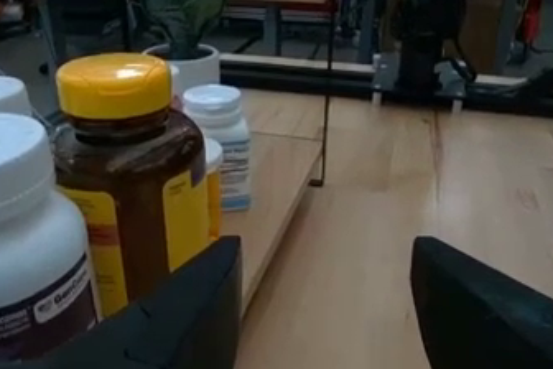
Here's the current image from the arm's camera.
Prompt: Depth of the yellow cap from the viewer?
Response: 20.7 cm

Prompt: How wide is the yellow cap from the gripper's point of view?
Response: 4.4 cm

